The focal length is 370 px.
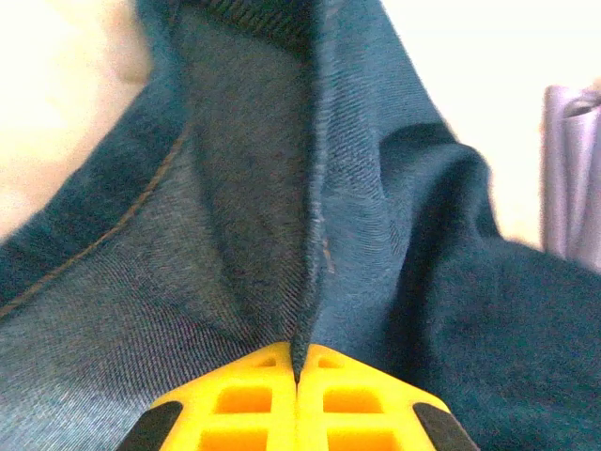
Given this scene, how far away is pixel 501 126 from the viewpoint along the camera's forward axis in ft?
0.824

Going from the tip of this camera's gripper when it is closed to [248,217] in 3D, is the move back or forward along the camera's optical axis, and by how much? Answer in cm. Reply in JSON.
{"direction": "forward", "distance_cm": 2.9}

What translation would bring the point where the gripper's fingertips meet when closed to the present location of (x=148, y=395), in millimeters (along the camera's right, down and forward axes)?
(-45, 16, 17)

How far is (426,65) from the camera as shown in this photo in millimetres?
194

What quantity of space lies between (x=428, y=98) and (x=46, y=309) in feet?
0.594

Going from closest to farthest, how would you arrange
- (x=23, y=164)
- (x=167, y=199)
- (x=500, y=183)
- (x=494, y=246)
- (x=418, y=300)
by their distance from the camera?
(x=23, y=164), (x=167, y=199), (x=418, y=300), (x=494, y=246), (x=500, y=183)

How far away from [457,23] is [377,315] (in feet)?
0.562

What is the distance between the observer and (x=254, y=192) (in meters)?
0.123

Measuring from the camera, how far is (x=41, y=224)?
9.8 cm

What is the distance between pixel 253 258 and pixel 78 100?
0.221 feet

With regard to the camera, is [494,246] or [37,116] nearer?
[37,116]

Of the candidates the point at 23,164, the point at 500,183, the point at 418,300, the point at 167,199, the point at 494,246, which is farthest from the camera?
the point at 500,183

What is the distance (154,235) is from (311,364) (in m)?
0.066

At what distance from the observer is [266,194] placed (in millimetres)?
122

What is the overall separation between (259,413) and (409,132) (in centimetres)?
15.8

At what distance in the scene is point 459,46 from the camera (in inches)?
8.34

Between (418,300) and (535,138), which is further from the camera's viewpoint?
(535,138)

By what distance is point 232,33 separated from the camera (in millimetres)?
122

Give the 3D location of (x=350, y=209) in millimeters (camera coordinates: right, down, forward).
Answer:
(21, -7, 137)

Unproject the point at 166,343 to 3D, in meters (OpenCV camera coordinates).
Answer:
(-0.040, 0.036, 0.115)

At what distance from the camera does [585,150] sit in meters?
0.294

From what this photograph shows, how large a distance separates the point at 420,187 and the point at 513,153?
0.136m

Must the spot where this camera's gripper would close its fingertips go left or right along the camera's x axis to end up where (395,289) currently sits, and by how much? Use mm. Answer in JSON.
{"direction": "right", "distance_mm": 47}

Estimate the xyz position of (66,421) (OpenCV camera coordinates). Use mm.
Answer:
(-64, 54, 103)

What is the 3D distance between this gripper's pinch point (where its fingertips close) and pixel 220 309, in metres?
0.037

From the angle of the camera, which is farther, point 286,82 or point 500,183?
point 500,183

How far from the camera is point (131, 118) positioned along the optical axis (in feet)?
0.355
